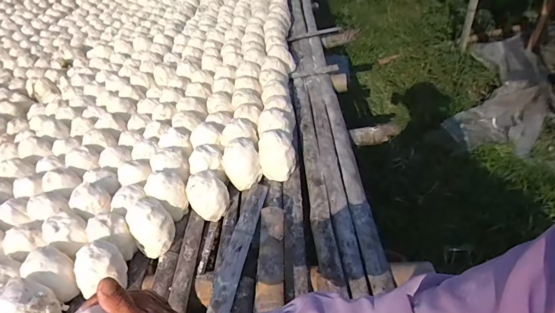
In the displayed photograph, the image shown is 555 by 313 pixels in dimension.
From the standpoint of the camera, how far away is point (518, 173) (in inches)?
55.65

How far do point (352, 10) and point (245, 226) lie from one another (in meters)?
2.319

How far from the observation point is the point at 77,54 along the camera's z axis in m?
1.326

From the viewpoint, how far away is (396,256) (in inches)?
28.65

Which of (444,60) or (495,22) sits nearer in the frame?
(444,60)

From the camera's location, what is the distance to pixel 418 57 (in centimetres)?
207.7

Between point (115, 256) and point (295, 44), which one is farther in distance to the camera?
point (295, 44)

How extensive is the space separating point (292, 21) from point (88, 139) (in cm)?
87.4

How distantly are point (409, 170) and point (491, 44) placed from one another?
1012 millimetres

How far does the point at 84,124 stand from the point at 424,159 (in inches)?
50.27

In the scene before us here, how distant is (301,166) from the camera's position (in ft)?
2.743

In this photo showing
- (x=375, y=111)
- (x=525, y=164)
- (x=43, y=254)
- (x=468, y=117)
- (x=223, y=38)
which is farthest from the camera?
(x=375, y=111)

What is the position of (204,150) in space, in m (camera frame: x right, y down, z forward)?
(-0.164, -0.014, 0.792)

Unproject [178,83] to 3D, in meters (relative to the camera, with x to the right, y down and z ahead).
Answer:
(-0.294, -0.219, 1.058)

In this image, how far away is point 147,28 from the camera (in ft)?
4.924

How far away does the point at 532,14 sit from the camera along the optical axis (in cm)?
224.2

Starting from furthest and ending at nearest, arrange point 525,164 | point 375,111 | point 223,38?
1. point 375,111
2. point 525,164
3. point 223,38

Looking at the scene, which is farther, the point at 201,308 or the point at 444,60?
the point at 444,60

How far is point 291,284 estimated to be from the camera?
0.616m

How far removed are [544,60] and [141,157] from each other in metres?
2.037

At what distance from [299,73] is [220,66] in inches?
9.69

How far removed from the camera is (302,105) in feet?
3.241

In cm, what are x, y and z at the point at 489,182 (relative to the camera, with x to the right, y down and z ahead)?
(84.4, 10.2, 141.2)
